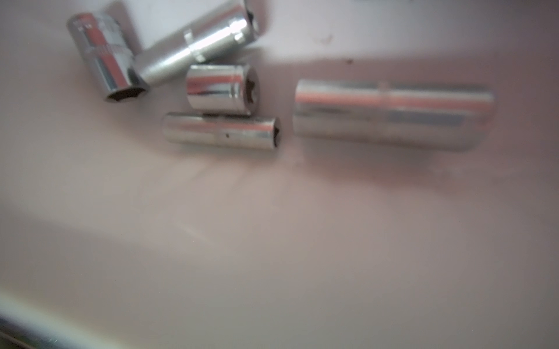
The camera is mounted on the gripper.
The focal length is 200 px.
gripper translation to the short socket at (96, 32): Left by 0.067 m, up by 0.099 m, forward by 0.023 m
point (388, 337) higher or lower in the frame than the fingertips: Lower
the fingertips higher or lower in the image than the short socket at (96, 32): Lower
